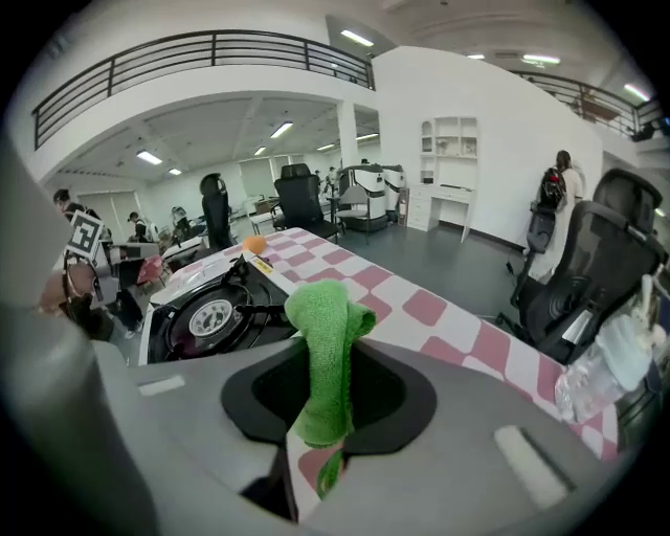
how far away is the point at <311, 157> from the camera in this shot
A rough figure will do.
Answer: 5.63 m.
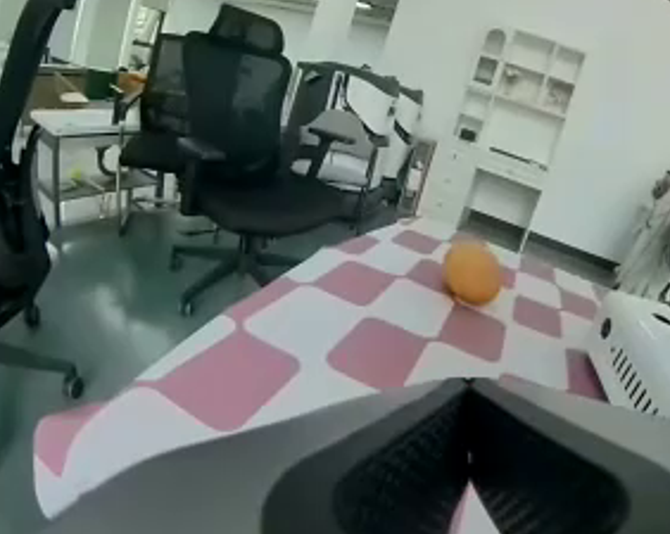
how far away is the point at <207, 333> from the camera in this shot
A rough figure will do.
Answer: 0.29 m.
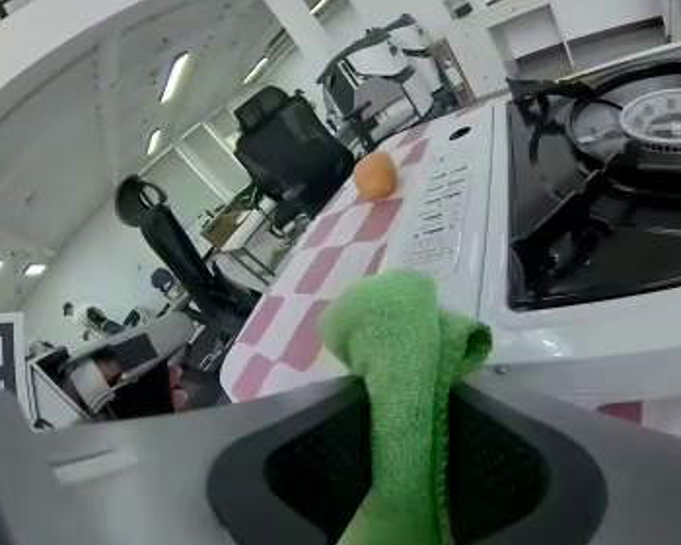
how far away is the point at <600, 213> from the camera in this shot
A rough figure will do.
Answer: 0.09 m.
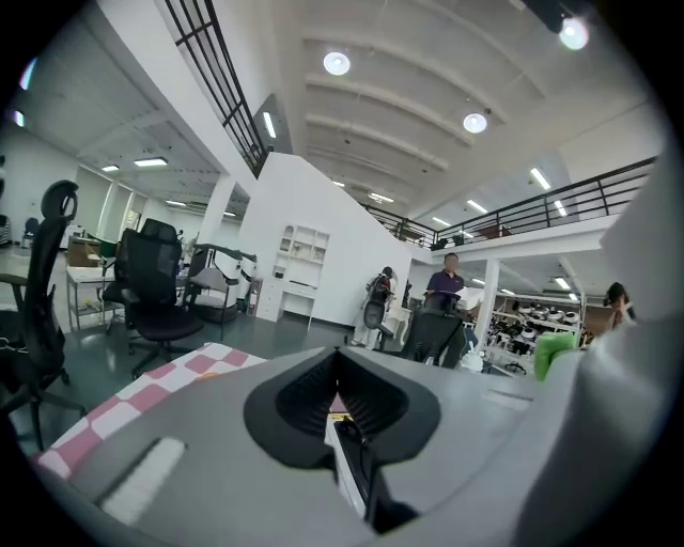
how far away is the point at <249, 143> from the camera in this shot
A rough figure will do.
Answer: 2.70 m.
